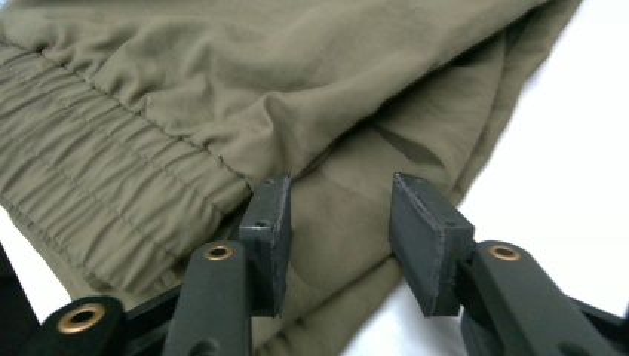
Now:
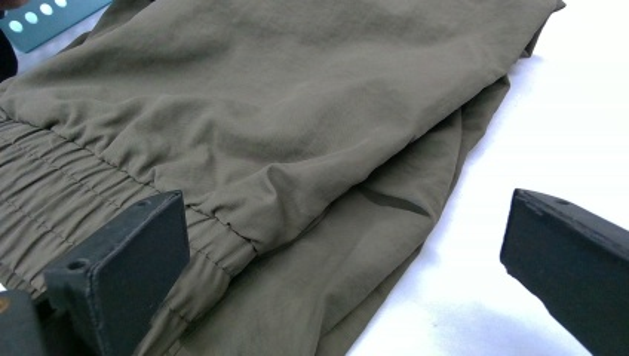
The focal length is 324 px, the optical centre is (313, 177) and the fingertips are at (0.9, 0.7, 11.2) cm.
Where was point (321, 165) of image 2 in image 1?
[324, 94]
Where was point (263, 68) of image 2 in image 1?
out of view
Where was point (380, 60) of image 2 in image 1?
out of view
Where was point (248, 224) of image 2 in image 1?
[241, 158]
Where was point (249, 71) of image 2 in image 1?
out of view
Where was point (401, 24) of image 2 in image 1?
out of view
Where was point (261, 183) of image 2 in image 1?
[258, 114]
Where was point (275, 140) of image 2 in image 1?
[276, 67]
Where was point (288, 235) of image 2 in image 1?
[287, 173]
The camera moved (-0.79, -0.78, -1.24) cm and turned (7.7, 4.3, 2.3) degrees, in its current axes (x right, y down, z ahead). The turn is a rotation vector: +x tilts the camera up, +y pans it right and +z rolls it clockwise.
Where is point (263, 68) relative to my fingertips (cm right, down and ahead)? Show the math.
Same point in image 1: out of view, so can't triangulate
Depth ≈ 16.1 cm
Right of the camera = (x - centre x) * depth / focal length = (263 - 313) * 16.1 / 324 = -2.5 cm
Down from the camera = (y - centre y) * depth / focal length = (68 - 177) * 16.1 / 324 = -5.4 cm
From the fingertips = (right, down, depth) - fingertips = (-2.5, -5.4, 16.1) - (0.9, 0.7, 11.2) = (-3.4, -6.1, 4.9) cm
Is that point where the fingertips would close? no
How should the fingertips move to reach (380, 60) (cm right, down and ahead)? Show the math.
Same point in image 1: out of view, so can't triangulate
Depth ≈ 14.4 cm
Right of the camera = (x - centre x) * depth / focal length = (380 - 313) * 14.4 / 324 = 3.0 cm
Down from the camera = (y - centre y) * depth / focal length = (60 - 177) * 14.4 / 324 = -5.2 cm
From the fingertips = (right, down, depth) - fingertips = (3.0, -5.2, 14.4) - (0.9, 0.7, 11.2) = (2.1, -5.9, 3.2) cm
Is that point where the fingertips would close? no
